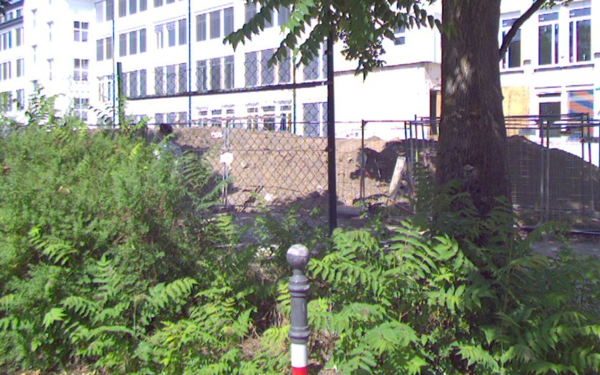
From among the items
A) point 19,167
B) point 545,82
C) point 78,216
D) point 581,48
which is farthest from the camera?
point 581,48

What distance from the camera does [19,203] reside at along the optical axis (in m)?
4.65

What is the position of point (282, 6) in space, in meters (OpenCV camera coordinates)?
(-0.11, -1.03, 3.89)

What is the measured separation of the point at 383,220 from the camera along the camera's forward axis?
13.7 feet

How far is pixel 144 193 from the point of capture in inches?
175

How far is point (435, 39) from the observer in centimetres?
3690

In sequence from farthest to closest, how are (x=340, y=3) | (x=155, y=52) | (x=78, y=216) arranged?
(x=155, y=52), (x=78, y=216), (x=340, y=3)

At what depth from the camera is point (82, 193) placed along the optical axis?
4828 millimetres

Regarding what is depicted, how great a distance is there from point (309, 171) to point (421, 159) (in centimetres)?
1211

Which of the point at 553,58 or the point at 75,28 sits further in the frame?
the point at 75,28

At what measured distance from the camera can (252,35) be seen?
377cm

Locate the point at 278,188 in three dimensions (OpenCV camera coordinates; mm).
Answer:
(-535, 15, 16213)

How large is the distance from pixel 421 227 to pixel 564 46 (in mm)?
33674

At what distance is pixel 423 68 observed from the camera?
3679 cm

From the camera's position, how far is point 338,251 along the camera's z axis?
9.82 metres

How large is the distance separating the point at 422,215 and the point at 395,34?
3.73 ft

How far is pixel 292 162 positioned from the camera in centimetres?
1686

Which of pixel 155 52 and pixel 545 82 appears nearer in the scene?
pixel 545 82

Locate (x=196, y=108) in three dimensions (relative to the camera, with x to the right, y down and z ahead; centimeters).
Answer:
(-903, -668, 5782)

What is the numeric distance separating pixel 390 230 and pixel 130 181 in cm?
176

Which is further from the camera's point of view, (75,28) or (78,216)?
(75,28)

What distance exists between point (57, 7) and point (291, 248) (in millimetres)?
65358

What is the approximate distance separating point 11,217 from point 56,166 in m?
0.78
